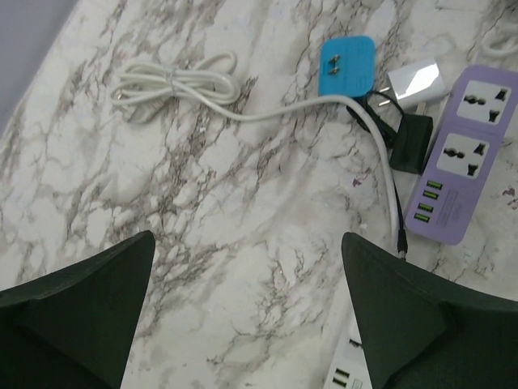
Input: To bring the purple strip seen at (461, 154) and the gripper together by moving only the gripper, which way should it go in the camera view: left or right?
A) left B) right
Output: B
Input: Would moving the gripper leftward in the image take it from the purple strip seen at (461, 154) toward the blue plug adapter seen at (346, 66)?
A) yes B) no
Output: A
